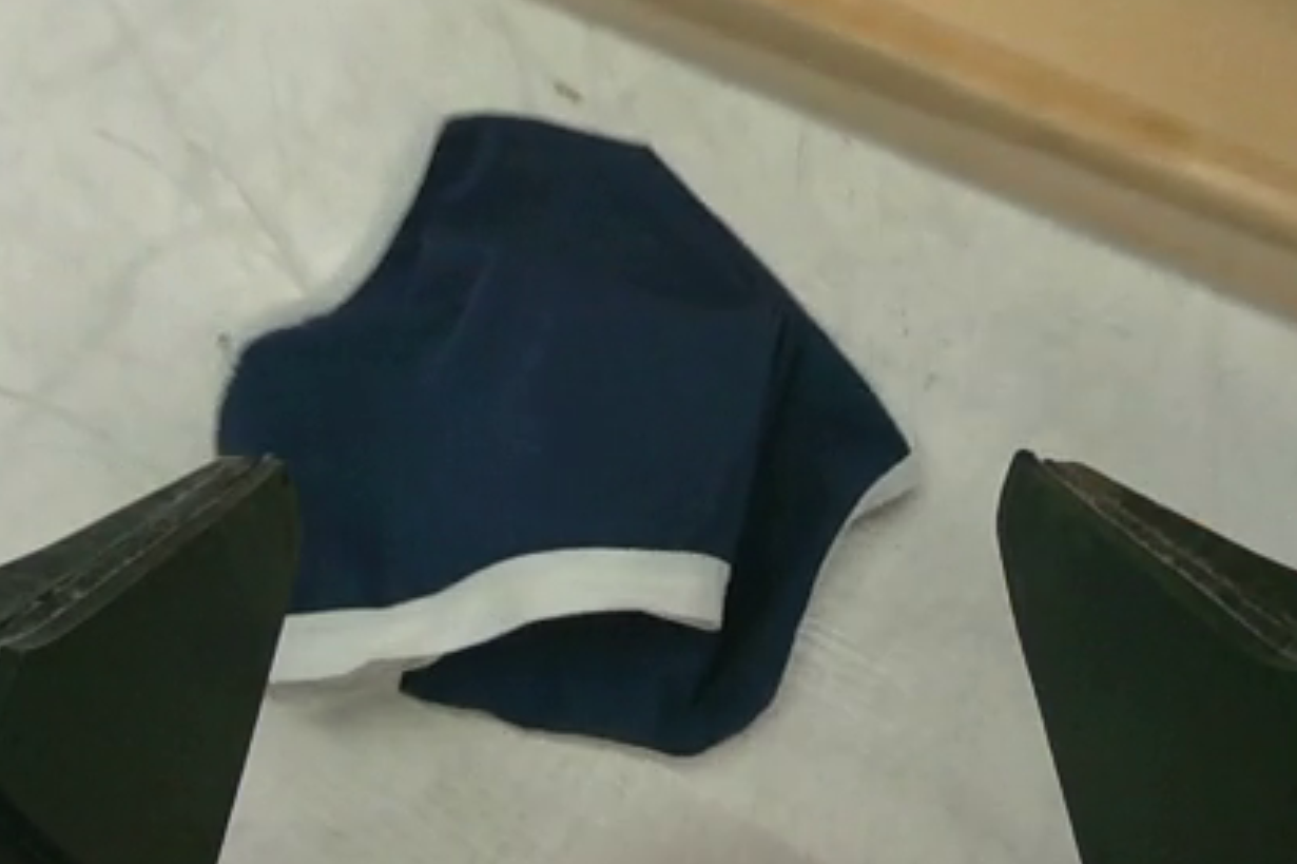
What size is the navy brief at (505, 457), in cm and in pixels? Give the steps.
Real span ≈ 16.7 cm
Edge pixels: (339, 305), (774, 702)
Apparent span = √((774 − 339)² + (702 − 305)²) = 589 px
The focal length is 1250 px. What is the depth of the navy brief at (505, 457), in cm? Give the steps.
Depth = focal length × real span ÷ apparent span = 1250 × 16.7 ÷ 589 = 35.4 cm
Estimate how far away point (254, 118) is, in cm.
40.6
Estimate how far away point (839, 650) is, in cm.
34.8
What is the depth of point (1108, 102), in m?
0.340
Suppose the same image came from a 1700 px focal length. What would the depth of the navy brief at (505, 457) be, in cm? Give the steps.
Depth = focal length × real span ÷ apparent span = 1700 × 16.7 ÷ 589 = 48.2 cm
